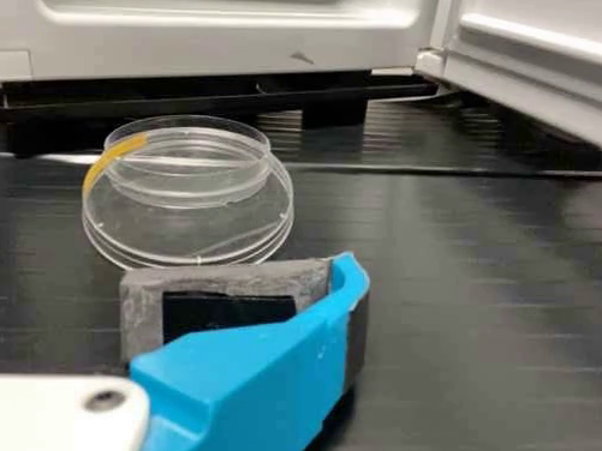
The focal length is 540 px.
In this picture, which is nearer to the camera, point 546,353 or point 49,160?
point 546,353

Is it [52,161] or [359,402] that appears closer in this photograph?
[359,402]

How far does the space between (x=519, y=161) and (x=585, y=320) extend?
16.7 cm

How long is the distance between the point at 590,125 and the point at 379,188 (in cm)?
11.6

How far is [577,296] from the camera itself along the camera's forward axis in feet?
0.76

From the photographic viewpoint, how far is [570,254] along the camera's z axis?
261 mm

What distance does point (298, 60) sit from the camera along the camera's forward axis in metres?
0.39

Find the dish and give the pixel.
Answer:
(190, 191)

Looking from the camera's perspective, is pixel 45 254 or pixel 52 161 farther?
pixel 52 161

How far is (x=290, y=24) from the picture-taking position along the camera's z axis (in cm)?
37.4

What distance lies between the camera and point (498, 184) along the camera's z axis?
0.33 meters

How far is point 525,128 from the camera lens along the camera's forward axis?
41.6 centimetres

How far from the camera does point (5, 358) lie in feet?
0.56

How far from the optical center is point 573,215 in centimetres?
29.8

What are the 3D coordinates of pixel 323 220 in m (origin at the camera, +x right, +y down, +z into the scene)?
(0.012, -0.003, 0.272)

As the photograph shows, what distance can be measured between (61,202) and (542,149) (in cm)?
31.3

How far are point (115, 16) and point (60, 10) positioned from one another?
0.03 m

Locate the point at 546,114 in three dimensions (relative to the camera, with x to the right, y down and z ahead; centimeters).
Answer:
(14.4, -6.5, 32.2)
